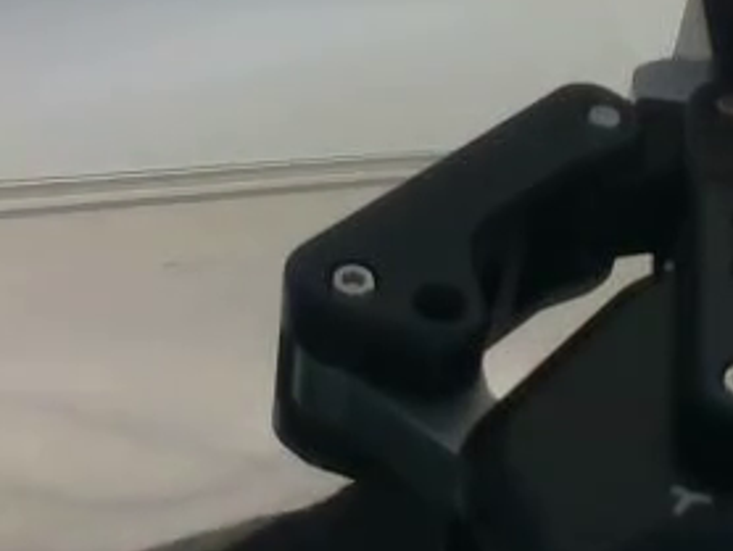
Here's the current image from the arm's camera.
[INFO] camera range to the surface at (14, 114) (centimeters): 28.8
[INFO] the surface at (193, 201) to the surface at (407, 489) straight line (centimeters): 21.7
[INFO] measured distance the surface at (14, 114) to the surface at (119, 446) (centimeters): 35.9
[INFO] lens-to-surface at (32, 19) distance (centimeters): 25.3
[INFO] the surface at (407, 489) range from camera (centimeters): 16.1
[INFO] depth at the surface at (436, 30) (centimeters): 30.6
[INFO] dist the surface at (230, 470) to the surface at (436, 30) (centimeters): 49.8
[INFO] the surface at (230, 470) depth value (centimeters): 77.8
